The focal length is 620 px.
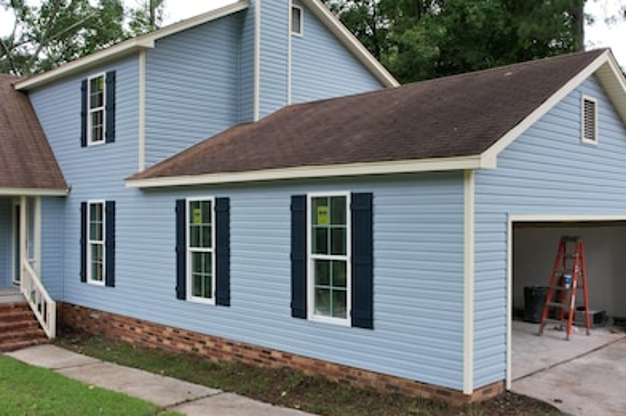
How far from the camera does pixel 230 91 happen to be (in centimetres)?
1249

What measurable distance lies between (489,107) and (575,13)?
51.6 feet

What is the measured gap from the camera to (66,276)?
513 inches

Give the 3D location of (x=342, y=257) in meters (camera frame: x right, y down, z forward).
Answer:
(0.37, 0.61, 7.69)

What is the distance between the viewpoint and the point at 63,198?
1327 cm

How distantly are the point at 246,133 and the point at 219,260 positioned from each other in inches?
110

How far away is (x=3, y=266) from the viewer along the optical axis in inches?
545

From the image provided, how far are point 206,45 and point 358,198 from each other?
6060 millimetres

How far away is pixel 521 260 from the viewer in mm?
13265

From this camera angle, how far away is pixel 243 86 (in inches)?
493

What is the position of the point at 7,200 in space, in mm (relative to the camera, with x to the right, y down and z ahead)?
(-6915, -180, 13931)

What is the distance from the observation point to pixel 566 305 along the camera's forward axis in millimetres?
10666

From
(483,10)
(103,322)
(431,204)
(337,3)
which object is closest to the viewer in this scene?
(431,204)

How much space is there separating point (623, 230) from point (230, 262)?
734 centimetres

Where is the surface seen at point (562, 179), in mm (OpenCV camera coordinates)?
(3423, -393, 8524)

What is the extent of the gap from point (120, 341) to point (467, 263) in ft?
24.3

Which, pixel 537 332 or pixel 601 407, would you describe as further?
pixel 537 332

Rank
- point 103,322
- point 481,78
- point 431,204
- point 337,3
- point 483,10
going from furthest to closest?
point 337,3 → point 483,10 → point 103,322 → point 481,78 → point 431,204

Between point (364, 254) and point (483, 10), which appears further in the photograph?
point (483, 10)

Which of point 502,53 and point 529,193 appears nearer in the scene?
point 529,193

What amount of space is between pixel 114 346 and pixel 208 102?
16.2 feet

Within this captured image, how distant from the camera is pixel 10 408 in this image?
7378mm

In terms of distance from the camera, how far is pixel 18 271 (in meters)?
13.8
